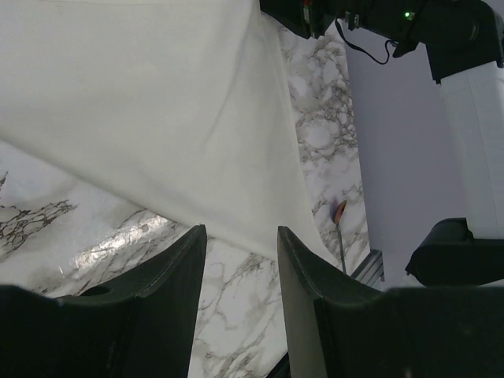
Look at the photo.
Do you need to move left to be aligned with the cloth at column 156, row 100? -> yes
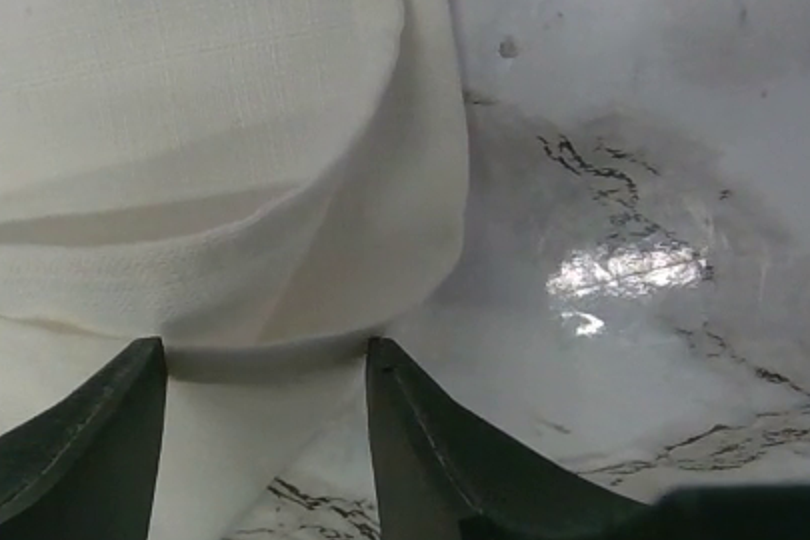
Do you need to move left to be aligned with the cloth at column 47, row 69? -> yes
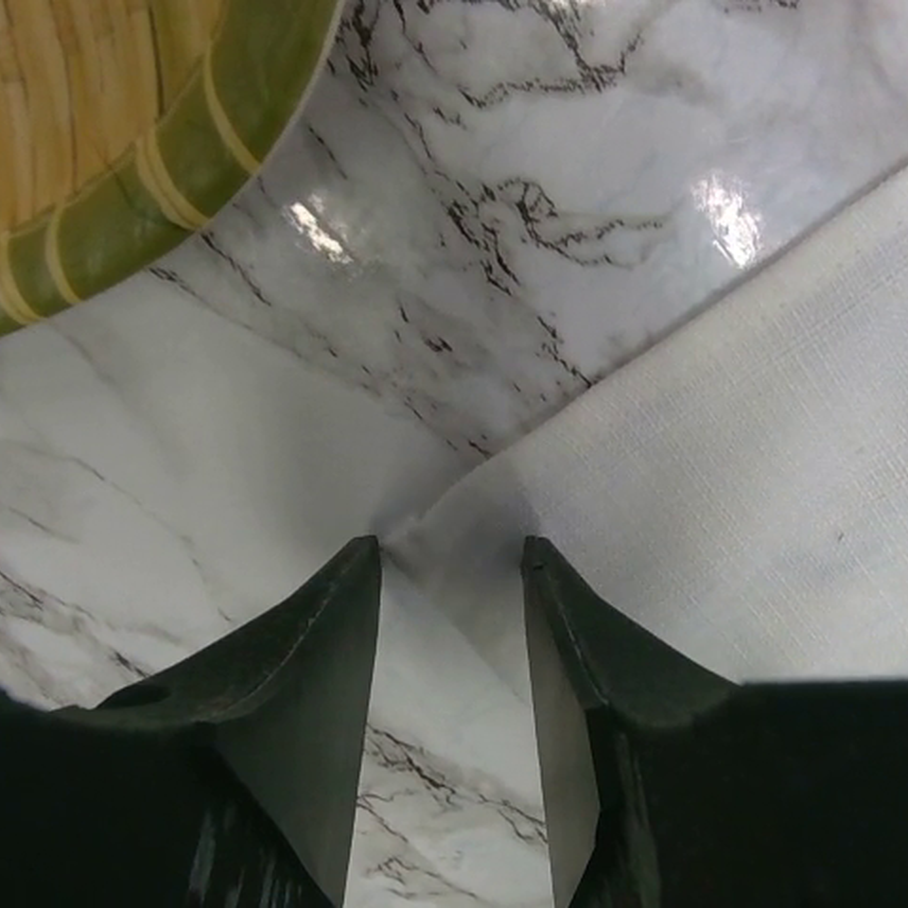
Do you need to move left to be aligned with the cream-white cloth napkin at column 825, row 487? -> no
